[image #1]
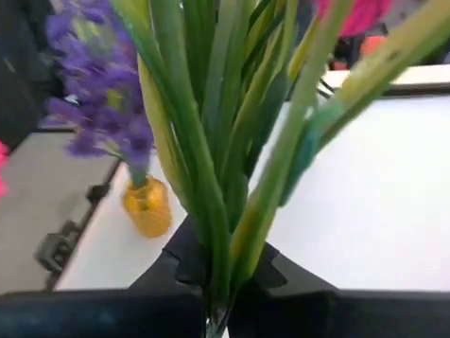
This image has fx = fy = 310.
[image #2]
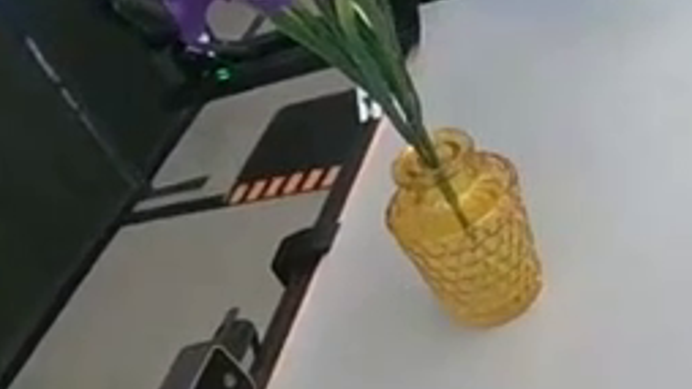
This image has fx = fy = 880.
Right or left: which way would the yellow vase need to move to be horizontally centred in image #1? Right
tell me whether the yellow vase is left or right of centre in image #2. Right
